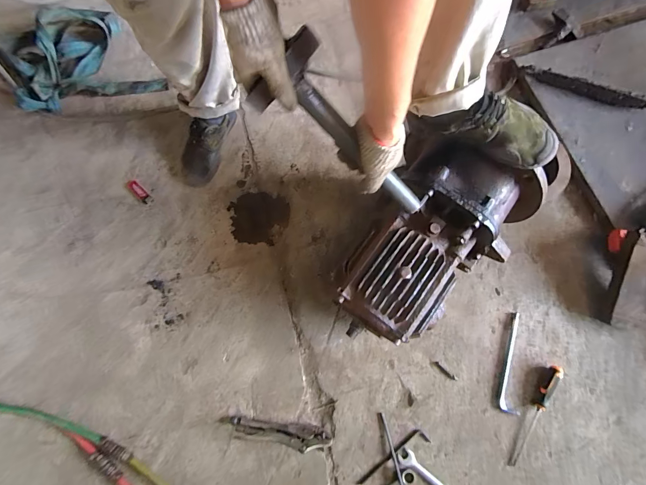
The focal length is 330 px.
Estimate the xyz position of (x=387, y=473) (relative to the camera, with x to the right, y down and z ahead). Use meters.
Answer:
(0.138, 0.498, 0.717)

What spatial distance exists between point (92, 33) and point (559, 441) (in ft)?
5.423

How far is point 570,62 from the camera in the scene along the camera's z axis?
978mm

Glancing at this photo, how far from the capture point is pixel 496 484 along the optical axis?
2.353 ft

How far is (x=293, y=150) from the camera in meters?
0.908

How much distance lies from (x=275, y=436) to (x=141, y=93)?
38.05 inches

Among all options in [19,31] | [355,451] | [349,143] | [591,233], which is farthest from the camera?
[19,31]

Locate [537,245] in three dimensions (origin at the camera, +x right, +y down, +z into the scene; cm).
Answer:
(55.6, 0.8, 86.2)

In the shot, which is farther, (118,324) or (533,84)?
(533,84)

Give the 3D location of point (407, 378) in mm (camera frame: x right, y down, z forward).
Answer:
(196, 315, 768)

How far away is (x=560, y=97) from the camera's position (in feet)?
3.026

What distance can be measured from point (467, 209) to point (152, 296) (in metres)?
0.741

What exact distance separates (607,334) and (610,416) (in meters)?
0.180

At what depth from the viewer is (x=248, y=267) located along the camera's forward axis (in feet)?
2.740

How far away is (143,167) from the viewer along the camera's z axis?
894 millimetres

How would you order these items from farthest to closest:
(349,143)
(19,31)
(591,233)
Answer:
(19,31), (591,233), (349,143)

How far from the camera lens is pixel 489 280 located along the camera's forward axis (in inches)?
32.72

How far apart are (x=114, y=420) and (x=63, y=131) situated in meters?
0.761

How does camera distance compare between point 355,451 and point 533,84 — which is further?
point 533,84

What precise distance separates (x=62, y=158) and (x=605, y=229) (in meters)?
1.446

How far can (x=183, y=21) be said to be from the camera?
523 mm

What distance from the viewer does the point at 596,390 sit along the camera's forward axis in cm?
76.1

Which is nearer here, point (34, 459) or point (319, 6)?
point (34, 459)
